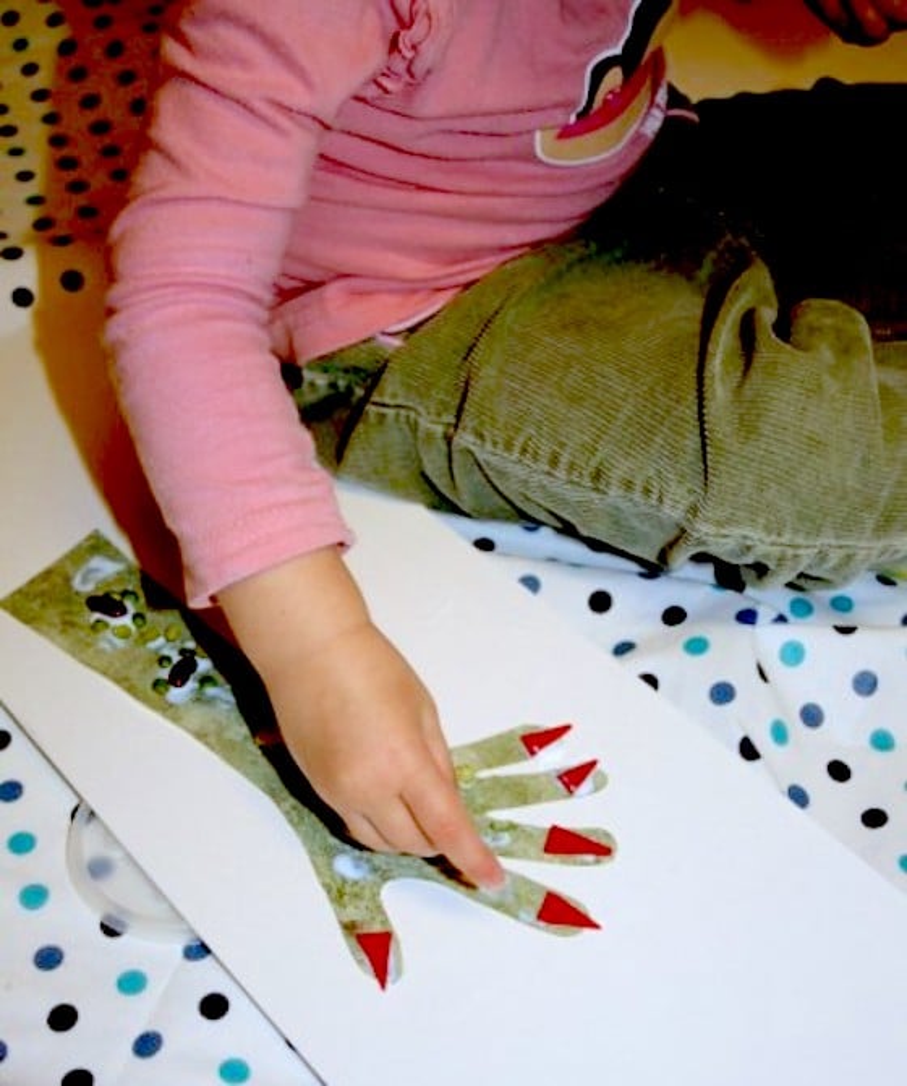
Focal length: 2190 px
> What's the z-distance of the spot at pixel (386, 431) from the camera, in centimeters? Roughly is fine.
87 cm.
> the depth at the red pointed nail at (574, 843), in centimeters? Roughly is fine.
80 cm.
> I want to know how far the spot at pixel (468, 54) is from the camera. Answer in centimeters. Roughly is fine.
80 cm.
> How far does the spot at pixel (230, 140) lie from the point of view of this shot, in centimeters? Roughly is fine.
75 cm.
